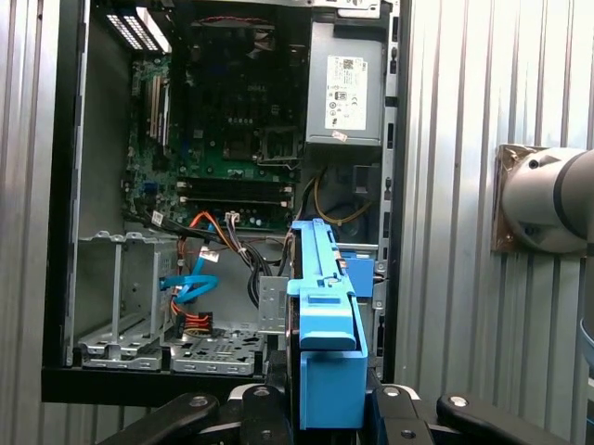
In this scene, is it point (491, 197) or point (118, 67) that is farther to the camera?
point (491, 197)

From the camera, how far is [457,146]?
1.801ft

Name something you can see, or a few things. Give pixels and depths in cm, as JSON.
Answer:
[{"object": "blue carrier", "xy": [327, 324], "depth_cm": 10.8}]

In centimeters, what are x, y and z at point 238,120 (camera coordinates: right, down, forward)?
(-8.1, -15.3, 52.6)

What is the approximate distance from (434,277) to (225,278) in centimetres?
31.1

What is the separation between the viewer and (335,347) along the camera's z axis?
0.105 meters

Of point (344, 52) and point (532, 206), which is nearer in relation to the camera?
point (344, 52)

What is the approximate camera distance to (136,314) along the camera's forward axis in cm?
52.6

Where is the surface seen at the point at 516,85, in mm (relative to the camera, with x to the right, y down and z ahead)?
(335, -213, 550)

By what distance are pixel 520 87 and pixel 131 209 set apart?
0.601 m

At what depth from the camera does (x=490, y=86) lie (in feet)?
1.803

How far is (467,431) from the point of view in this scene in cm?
10.1

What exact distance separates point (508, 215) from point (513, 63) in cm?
23.3

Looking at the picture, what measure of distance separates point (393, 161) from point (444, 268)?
246 millimetres

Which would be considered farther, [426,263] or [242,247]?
[426,263]

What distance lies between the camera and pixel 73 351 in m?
0.371

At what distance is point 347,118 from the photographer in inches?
15.25

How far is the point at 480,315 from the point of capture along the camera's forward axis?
1.799 feet
